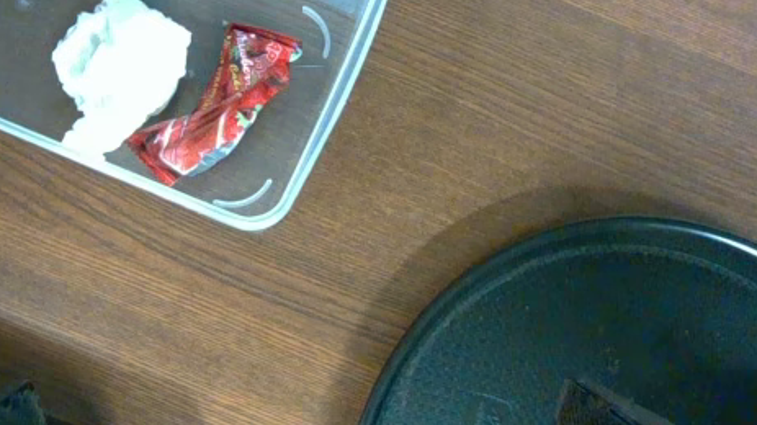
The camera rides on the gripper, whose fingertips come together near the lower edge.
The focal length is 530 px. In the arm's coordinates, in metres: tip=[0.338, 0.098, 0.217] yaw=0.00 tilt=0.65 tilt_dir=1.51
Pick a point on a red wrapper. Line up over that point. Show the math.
Red wrapper: at (180, 146)
Going straight down, the gripper lands at: (284, 349)
Error right in the picture: about -0.061 m
Error up in the picture: about 0.112 m
Picture right, in the arm's axes = (cos(yaw), sin(yaw)) = (cos(0.00), sin(0.00)) = (1.000, 0.000)
Picture up, in the arm's axes = (-sin(yaw), cos(yaw)) = (0.000, 1.000)
Move = error right * picture right + error up * picture up = -0.061 * (1.000, 0.000) + 0.112 * (0.000, 1.000) = (-0.061, 0.112) m
Goal = tip + move = (0.338, 0.098) + (-0.061, 0.112) = (0.277, 0.210) m
Distance to move = sqrt((-0.061)^2 + 0.112^2) = 0.128 m
Lined up before moving (within 0.02 m)? 0.128 >= 0.02, so no
